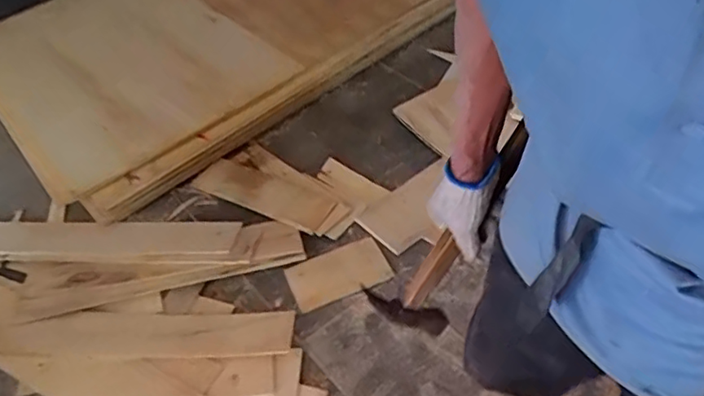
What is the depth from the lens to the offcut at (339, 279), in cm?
160.3
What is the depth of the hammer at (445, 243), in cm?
77.0
